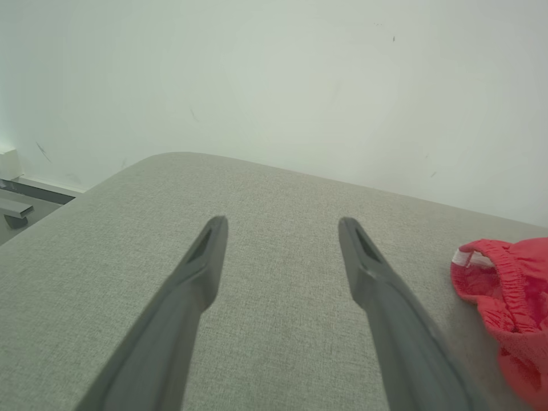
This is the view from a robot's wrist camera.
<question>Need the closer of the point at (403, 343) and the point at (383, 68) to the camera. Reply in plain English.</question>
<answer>Looking at the point at (403, 343) and the point at (383, 68), the camera sits closer to the point at (403, 343).</answer>
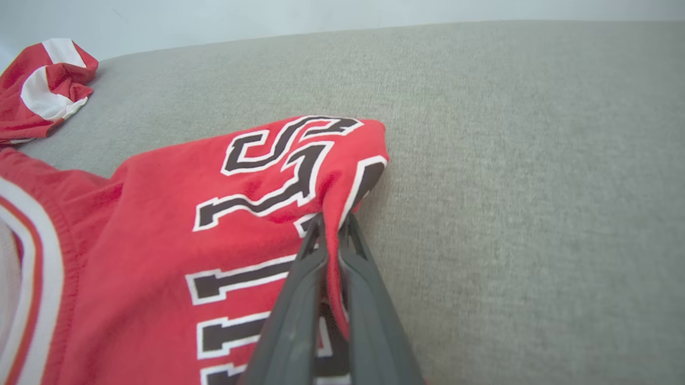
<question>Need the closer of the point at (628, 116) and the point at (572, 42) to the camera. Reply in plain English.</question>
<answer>Looking at the point at (628, 116) and the point at (572, 42), the camera sits closer to the point at (628, 116).</answer>
